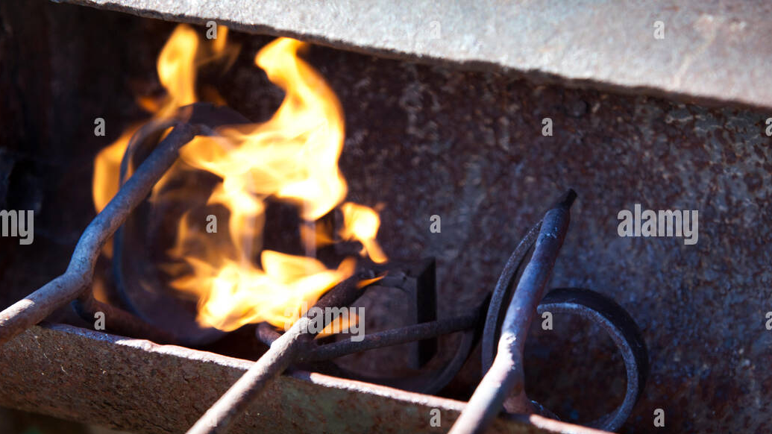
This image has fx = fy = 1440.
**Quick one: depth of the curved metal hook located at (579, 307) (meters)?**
1.001 m

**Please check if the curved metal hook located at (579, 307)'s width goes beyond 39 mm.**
Yes

